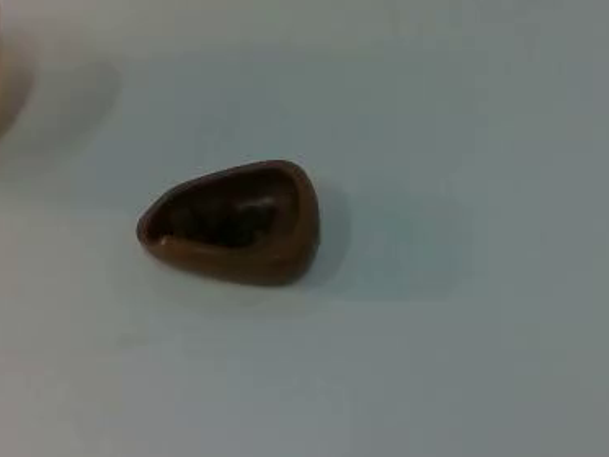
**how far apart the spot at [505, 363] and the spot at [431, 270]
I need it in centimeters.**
Looks like 6.8cm.

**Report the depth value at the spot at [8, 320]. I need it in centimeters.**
I'd say 51.4cm.

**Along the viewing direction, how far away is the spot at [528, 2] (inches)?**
Its depth is about 26.0in.

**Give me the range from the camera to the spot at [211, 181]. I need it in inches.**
Close to 20.5in.

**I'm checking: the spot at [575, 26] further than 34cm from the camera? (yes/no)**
Yes.

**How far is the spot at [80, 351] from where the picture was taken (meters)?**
Close to 0.495m.

